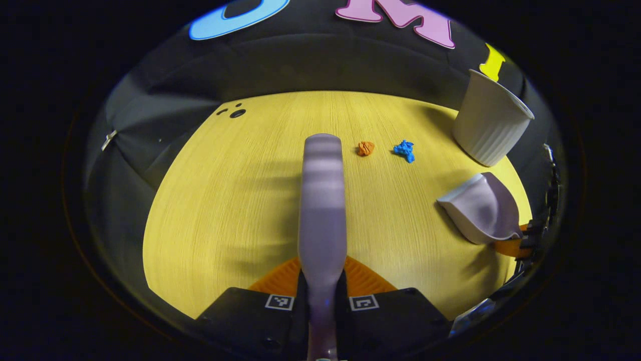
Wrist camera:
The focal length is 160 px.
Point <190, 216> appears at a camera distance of 22.2 centimetres.
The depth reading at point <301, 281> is 9.1 centimetres.
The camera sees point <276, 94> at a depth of 47.2 centimetres.
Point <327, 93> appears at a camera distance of 45.9 centimetres.
